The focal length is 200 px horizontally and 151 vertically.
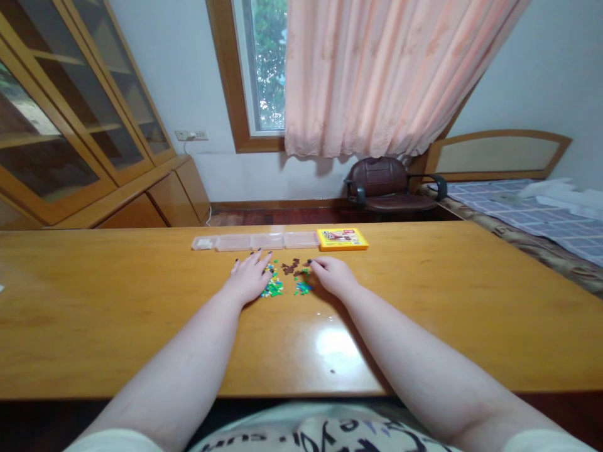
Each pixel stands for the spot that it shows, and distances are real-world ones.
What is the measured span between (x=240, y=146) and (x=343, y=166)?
888 mm

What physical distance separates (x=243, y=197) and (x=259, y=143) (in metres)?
0.698

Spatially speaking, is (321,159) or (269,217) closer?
(321,159)

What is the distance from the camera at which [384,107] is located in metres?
1.351

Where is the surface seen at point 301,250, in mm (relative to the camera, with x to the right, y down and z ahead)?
(-3, 90, 548)

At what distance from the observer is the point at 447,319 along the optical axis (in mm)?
382

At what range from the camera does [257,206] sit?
1.946 m

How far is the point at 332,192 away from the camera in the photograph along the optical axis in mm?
1908

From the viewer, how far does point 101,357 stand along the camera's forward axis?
293 millimetres

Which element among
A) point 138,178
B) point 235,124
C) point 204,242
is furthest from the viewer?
point 235,124

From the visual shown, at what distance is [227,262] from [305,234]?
249 mm

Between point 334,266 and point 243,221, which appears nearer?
point 334,266

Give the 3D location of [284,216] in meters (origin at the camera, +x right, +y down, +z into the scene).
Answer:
(-0.168, -0.119, 1.896)

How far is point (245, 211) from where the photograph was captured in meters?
1.943

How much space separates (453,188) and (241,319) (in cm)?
192.1

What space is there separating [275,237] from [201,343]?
1.178 ft

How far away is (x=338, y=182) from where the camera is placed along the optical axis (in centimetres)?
185.3

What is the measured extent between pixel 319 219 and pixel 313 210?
0.476ft

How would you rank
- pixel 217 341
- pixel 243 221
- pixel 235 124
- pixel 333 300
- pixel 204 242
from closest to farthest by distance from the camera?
pixel 217 341 < pixel 333 300 < pixel 204 242 < pixel 235 124 < pixel 243 221

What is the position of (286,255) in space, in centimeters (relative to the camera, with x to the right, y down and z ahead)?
(-4.3, 10.3, 52.4)

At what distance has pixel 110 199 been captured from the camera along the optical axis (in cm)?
76.7

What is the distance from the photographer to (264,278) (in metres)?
0.402

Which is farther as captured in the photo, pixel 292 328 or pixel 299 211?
pixel 299 211
